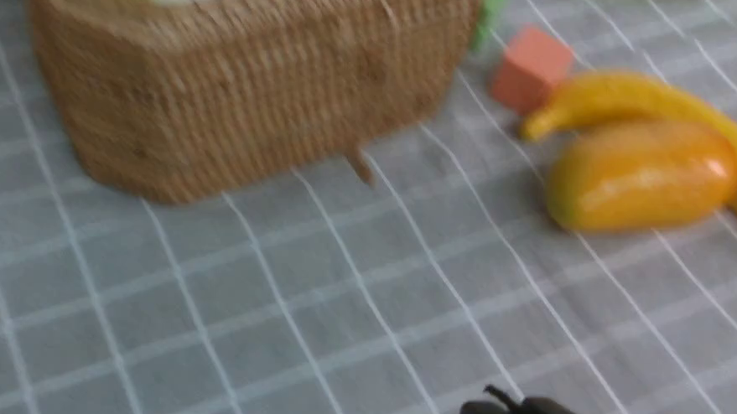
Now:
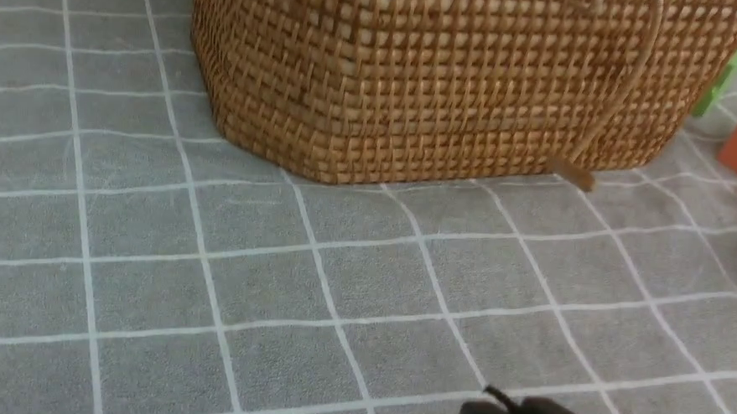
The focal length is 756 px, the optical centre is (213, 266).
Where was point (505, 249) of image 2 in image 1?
[319, 235]
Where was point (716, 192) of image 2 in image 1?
[482, 132]
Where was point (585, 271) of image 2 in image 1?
[380, 235]
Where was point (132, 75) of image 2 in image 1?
[3, 130]
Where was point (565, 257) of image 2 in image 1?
[365, 226]
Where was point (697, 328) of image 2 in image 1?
[460, 265]
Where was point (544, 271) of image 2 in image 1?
[350, 243]
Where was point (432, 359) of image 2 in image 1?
[271, 343]
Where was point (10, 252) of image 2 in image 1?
out of view
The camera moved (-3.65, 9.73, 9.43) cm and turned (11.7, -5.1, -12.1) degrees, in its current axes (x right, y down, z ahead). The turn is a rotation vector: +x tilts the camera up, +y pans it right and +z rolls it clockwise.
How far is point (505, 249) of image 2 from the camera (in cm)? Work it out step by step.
Match in image 1: (319, 235)
Lens distortion: small
With the camera's turn undone = (319, 235) rotated by (-11.7, 5.1, 12.1) degrees = (378, 421)
Parallax in y = 421 - 249 = 172 px
Pixels from centre = 421 - 266 = 155 px
Depth = (focal length · move down - pixels from centre · move ahead) / parallax = (756 · 9.73 - 155 · 9.43) / 172 = (7355.88 - 1461.65) / 172 = 5894.23 / 172 = 34.3 cm
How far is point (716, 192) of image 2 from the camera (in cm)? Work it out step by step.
Match in image 1: (482, 132)
Lens distortion: small
With the camera's turn undone = (482, 132) rotated by (-11.7, 5.1, 12.1) degrees = (564, 353)
Parallax in y = 353 - 192 = 161 px
Pixels from centre = 353 - 266 = 87 px
Depth = (focal length · move down - pixels from centre · move ahead) / parallax = (756 · 9.73 - 87 · 9.43) / 161 = (7355.88 - 820.41) / 161 = 6535.47 / 161 = 40.6 cm
